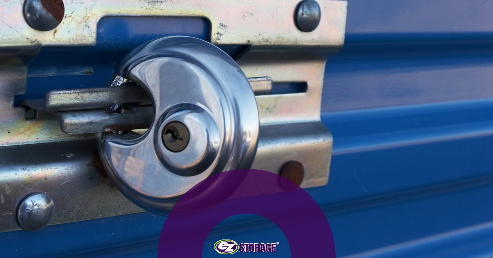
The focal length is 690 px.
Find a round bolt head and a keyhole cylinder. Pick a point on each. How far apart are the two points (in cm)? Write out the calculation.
Round bolt head: at (35, 212), depth ≈ 28.7 cm
Keyhole cylinder: at (175, 136), depth ≈ 26.9 cm
Offset across the image ≈ 6.8 cm
Depth offset = 28.7 - 26.9 = 1.8 cm
Straight-line distance = sqrt(offset across the image^2 + depth offset^2) = sqrt(6.8^2 + 1.8^2) = 7.0 cm
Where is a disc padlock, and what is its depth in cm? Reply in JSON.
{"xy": [182, 122], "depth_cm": 26.5}
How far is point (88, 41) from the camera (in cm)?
28.9
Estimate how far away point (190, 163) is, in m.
0.268
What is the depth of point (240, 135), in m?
0.277
